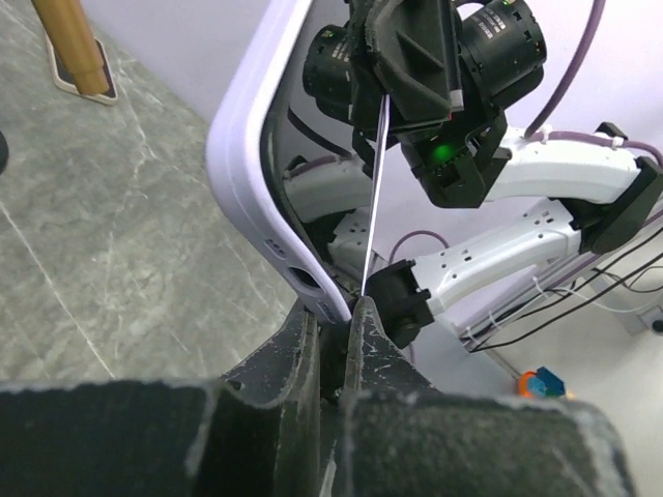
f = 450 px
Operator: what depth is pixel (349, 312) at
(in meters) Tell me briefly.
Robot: The camera sees pixel (349, 312) at a depth of 0.125 m.
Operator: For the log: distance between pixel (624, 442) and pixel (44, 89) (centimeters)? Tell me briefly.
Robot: The actual distance between pixel (624, 442) and pixel (44, 89) is close to 150.0 cm.
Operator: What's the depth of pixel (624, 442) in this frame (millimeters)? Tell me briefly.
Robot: Seen from the camera, pixel (624, 442) lies at a depth of 1172 mm.
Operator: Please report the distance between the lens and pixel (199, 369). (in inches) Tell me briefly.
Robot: Pixel (199, 369) appears at a camera distance of 17.7 in.
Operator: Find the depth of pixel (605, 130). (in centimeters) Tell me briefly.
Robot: From the lens, pixel (605, 130) is about 47.5 cm away.
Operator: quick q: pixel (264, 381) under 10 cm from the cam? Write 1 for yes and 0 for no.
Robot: 1
